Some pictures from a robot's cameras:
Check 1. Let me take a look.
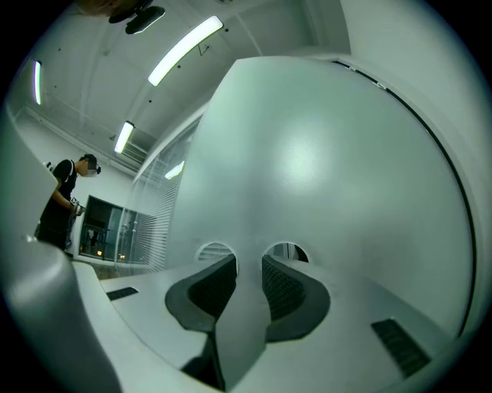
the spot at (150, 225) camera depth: 0.81 meters
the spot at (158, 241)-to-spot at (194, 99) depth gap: 1.21 meters
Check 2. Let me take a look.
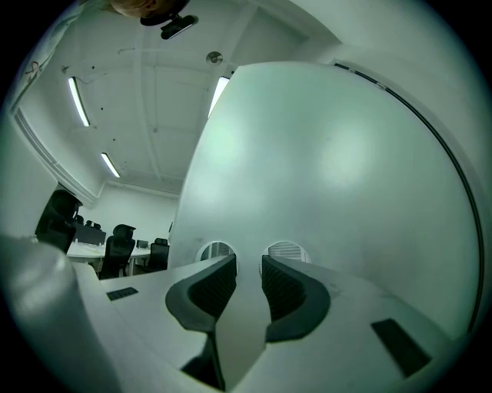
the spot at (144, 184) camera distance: 3.68 meters
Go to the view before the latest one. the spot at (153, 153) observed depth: 1.94 meters
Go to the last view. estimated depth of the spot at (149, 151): 2.66 meters
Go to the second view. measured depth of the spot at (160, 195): 4.12 meters
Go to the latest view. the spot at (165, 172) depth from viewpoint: 3.65 meters
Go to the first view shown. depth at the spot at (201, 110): 1.16 meters
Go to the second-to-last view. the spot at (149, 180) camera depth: 1.30 meters
